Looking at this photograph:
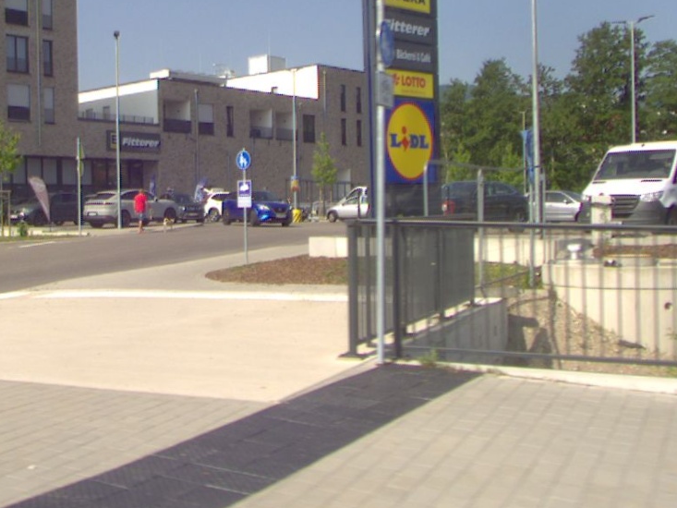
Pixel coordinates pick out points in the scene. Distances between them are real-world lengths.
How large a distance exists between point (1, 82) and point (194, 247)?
109 feet

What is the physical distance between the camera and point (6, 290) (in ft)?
64.4

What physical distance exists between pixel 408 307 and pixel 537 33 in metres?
14.2

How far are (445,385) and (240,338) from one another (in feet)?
11.4

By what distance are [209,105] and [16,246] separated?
4182 centimetres

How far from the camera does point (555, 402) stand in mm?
7558

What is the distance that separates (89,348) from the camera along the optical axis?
32.5 ft

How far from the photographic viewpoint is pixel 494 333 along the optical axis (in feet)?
46.6

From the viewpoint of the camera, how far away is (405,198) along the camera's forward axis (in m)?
23.1

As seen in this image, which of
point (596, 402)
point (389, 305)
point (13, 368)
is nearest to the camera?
point (596, 402)

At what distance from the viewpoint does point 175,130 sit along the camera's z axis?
69031mm

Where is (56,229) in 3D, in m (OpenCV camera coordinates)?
(-12.55, -1.02, 39.15)

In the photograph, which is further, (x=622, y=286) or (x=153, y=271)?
(x=153, y=271)

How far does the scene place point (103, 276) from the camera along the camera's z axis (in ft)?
69.0

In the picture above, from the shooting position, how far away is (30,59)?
2268 inches

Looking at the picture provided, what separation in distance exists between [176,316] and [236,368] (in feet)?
15.2

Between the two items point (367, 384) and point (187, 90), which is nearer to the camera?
point (367, 384)

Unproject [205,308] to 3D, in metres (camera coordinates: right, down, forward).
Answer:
(-2.08, 0.83, 14.04)

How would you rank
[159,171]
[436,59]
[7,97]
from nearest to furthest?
[436,59] → [7,97] → [159,171]

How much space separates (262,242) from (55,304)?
1540 cm

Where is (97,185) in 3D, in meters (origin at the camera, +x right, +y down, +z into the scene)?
(-17.72, -4.84, 65.09)

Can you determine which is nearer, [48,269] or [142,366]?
[142,366]

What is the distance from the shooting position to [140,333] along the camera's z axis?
11.1 metres
